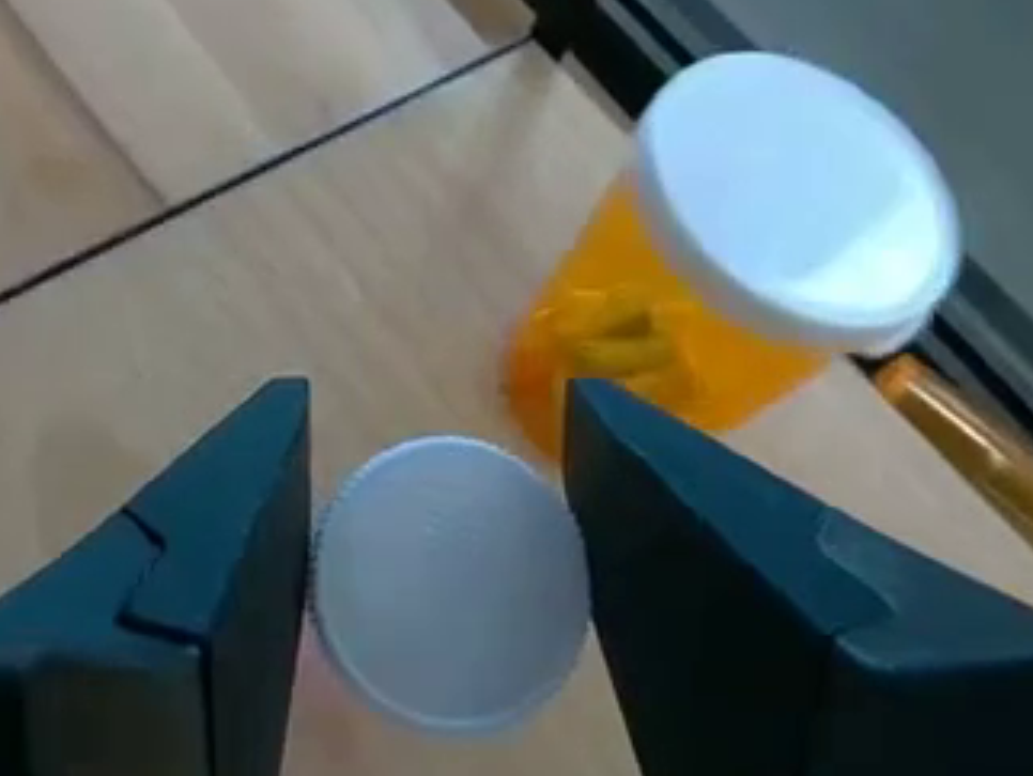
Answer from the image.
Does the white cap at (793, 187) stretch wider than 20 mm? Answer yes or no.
Yes.
